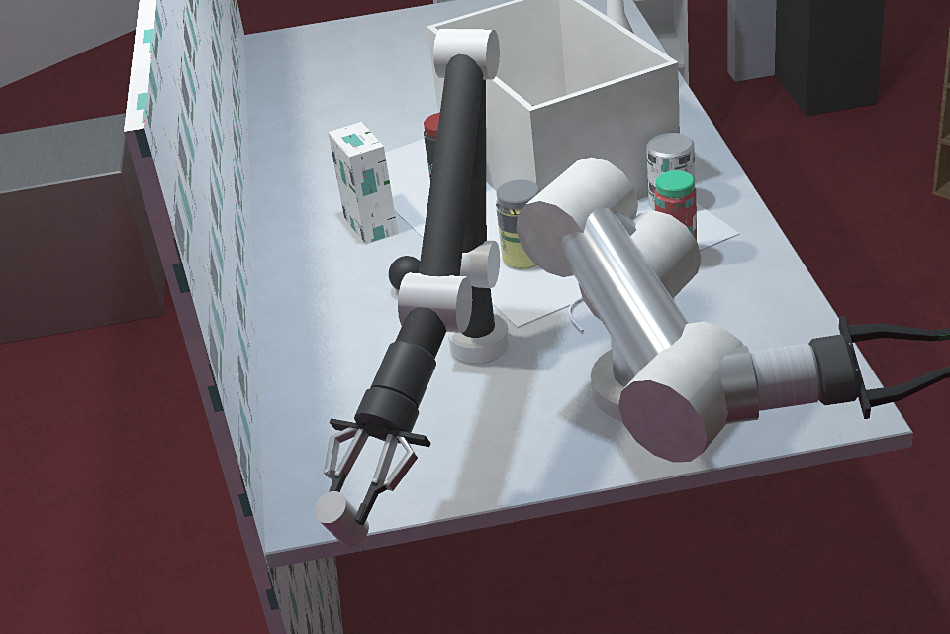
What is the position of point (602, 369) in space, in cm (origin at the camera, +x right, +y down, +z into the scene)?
(17.0, 7.1, 182.1)

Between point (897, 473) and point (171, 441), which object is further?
point (171, 441)

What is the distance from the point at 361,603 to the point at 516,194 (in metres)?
1.092

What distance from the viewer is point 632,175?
7.173 feet

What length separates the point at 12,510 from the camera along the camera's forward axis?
122.12 inches

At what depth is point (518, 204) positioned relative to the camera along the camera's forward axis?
2.020 metres

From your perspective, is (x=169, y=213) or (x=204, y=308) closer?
(x=169, y=213)

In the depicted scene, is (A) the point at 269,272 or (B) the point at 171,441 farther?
(B) the point at 171,441

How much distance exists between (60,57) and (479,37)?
12.296 feet

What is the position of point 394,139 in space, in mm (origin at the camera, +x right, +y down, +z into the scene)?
(-147, -323, 2479)

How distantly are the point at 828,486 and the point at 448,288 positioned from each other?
1583 millimetres

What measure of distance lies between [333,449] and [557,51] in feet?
3.805

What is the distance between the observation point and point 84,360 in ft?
11.634

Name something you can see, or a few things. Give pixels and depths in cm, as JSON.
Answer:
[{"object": "box", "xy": [363, 182], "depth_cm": 214.1}]

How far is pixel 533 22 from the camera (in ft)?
7.874

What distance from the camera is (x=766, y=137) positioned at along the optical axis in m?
4.096

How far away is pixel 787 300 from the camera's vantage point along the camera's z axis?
1.959m

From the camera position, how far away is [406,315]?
157.7 centimetres
